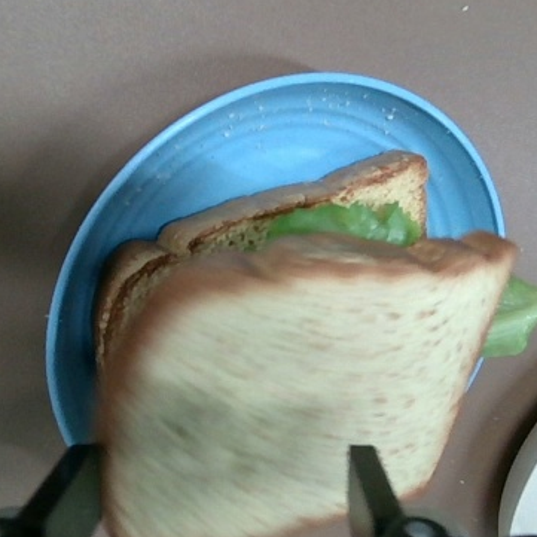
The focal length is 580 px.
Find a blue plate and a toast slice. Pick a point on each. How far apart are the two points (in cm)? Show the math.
Blue plate: at (292, 128), depth ~ 21.8 cm
Toast slice: at (295, 351), depth ~ 15.5 cm
Offset across the image ~ 7.3 cm
Depth offset = 21.8 - 15.5 = 6.3 cm
Distance = sqrt(offset across the image**2 + depth offset**2) = sqrt(7.3**2 + 6.3**2) = 9.6 cm
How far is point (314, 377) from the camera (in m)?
0.161
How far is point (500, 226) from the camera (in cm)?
25.4
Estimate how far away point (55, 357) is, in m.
0.200
